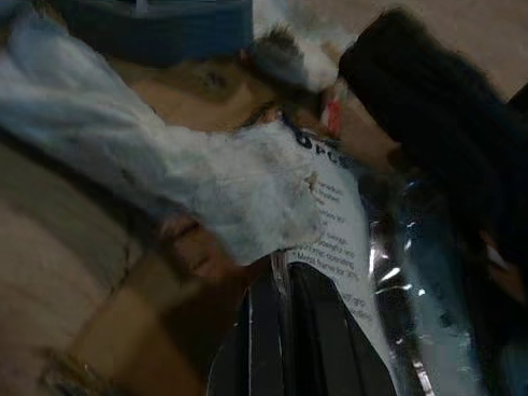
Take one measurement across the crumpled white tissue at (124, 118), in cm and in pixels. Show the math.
True size ≈ 10.8 cm
Edges: (6, 53), (323, 228)
Apparent size = sqrt((323 - 6)^2 + (228 - 53)^2) = 362 px
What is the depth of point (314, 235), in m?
0.11
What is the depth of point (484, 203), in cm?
14.1
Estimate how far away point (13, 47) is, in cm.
13.2
